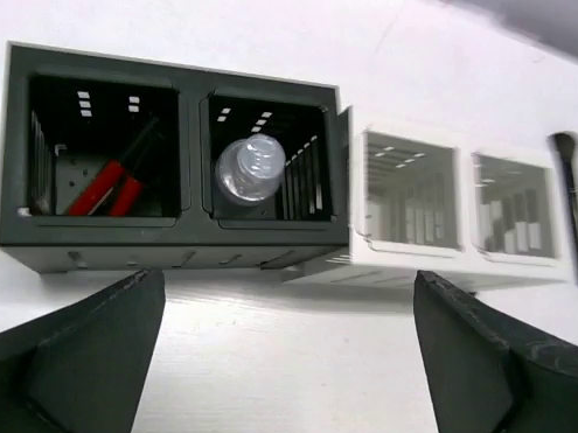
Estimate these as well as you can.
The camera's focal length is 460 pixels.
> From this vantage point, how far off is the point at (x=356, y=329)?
412 mm
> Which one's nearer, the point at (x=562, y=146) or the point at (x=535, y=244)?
The point at (x=535, y=244)
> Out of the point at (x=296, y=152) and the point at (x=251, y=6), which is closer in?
The point at (x=296, y=152)
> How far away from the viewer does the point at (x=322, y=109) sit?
297 mm
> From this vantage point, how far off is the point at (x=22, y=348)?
83 mm
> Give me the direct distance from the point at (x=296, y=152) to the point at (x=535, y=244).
205 mm
